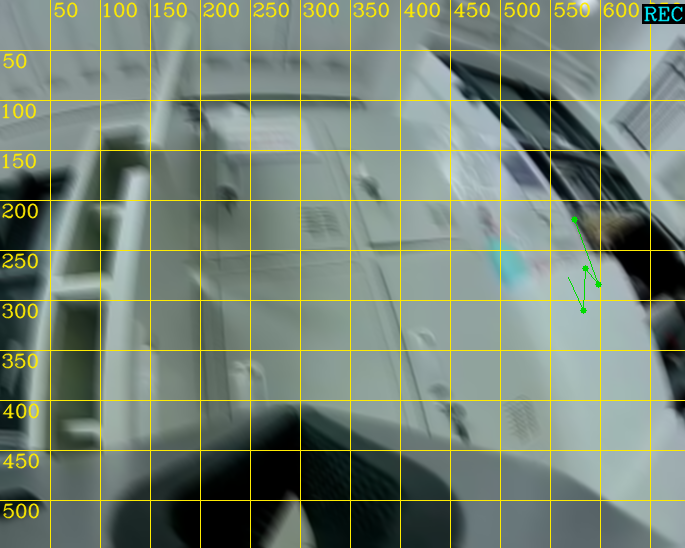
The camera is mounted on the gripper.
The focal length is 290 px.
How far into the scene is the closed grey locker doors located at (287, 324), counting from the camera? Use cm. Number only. 44.3
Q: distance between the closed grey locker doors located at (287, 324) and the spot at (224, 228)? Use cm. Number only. 21.2
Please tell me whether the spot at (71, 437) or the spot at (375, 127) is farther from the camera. spot at (375, 127)
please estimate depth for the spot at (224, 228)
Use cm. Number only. 49.1
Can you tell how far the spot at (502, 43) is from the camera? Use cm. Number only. 355.6
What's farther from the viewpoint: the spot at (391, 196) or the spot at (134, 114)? spot at (134, 114)
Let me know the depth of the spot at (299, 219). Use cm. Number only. 54.2
